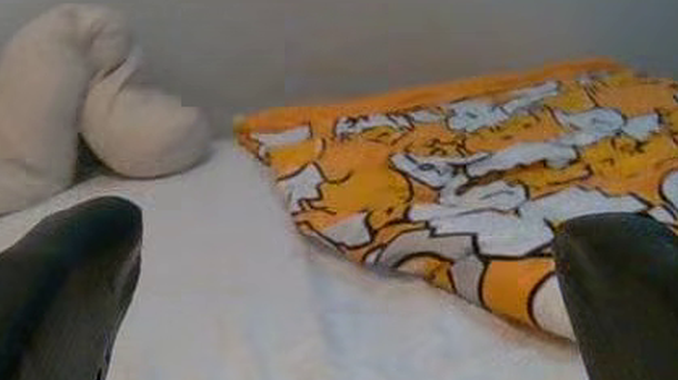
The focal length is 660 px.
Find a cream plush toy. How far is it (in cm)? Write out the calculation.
Position in the image: (67, 67)
Edge pixels: (30, 23), (69, 183)
Apparent size = √((69 − 30)² + (183 − 23)²) = 165 px
Actual size ≈ 26.0 cm
Depth = focal length × actual size / apparent size = 660 × 26.0 / 165 = 104.0 cm
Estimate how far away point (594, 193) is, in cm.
74.5
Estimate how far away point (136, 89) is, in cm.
107.2
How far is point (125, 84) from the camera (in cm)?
106.4
